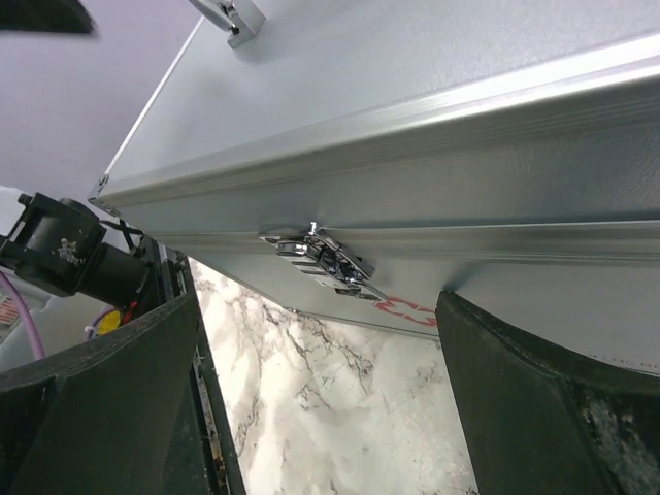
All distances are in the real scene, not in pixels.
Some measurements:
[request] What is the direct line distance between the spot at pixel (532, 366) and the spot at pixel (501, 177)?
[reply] About 3.7 centimeters.
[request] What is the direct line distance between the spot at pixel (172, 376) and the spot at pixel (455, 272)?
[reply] About 9.1 centimeters.
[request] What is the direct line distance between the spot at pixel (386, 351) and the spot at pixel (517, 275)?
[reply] About 15.0 centimeters.
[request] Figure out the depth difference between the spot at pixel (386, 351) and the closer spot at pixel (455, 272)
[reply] About 12.5 centimeters.
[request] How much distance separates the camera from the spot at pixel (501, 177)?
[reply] About 7.5 centimeters.
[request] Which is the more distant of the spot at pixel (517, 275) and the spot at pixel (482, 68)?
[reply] The spot at pixel (517, 275).
